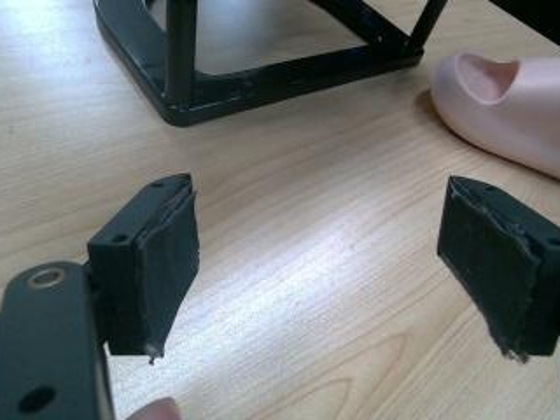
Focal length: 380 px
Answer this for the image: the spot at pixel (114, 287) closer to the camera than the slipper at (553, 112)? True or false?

true

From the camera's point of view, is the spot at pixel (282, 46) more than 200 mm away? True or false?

true

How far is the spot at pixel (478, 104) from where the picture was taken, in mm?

Close to 286 mm.

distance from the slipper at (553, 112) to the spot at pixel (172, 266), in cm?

Around 30.4 cm, point to point.

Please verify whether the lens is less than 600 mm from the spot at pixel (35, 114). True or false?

true

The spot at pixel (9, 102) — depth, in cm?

The spot at pixel (9, 102) sits about 22.8 cm away.

